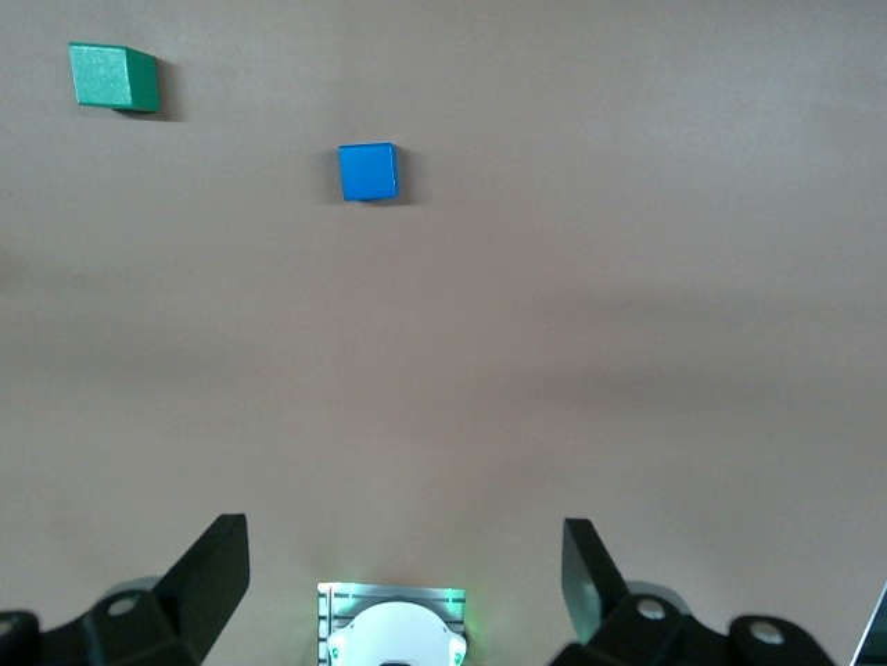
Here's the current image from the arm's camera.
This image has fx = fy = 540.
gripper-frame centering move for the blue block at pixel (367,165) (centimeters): left by 5.9 and up by 17.7
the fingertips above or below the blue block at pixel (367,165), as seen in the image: below
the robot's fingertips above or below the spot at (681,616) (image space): above
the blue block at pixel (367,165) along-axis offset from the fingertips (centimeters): 35.8
